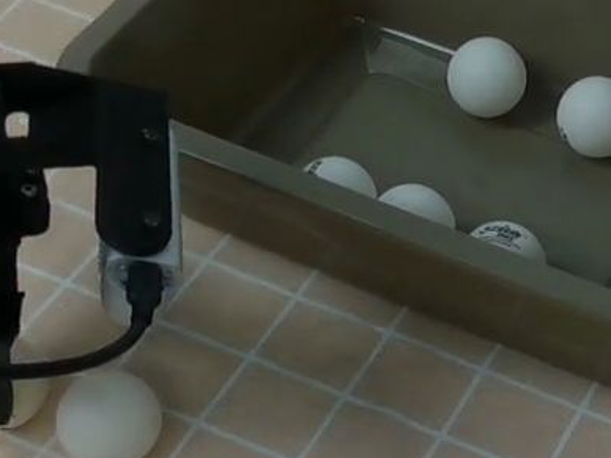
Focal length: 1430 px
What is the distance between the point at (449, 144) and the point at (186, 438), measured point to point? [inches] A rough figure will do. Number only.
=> 8
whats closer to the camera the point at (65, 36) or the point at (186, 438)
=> point at (186, 438)
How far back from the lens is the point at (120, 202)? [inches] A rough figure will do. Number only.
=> 20
